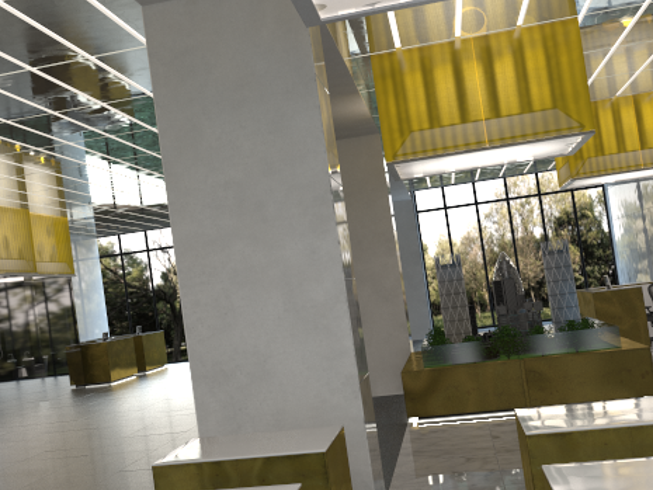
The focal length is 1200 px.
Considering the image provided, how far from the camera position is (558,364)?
777 inches

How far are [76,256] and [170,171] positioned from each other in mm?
37728

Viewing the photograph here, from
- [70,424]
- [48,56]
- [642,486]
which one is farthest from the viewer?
[70,424]

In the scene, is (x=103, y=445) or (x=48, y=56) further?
(x=103, y=445)

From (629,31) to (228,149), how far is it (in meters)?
11.5

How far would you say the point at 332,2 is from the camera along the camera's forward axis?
8126 millimetres

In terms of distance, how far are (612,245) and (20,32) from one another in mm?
38691

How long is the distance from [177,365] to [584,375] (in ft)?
102

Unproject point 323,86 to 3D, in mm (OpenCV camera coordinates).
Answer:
(-50, -1637, 12723)

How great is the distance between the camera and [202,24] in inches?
474

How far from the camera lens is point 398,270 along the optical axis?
1006 inches

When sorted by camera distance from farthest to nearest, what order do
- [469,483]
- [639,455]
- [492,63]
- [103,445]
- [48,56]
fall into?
[103,445] > [492,63] > [48,56] > [469,483] > [639,455]

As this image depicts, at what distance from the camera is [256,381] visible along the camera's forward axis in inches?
468

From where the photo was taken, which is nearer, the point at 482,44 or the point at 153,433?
the point at 482,44

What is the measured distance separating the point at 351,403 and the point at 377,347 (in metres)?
13.8

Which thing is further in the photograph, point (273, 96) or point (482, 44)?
point (482, 44)

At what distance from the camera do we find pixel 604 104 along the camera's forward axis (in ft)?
99.0

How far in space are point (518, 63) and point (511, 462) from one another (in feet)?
23.3

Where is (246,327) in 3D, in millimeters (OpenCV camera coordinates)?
(-791, 814, 11915)

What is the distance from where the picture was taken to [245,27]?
1199 centimetres

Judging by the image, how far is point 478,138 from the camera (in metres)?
19.6

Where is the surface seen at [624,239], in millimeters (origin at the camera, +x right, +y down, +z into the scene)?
(10417, -182, 47112)

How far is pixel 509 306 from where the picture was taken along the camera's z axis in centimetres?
2333
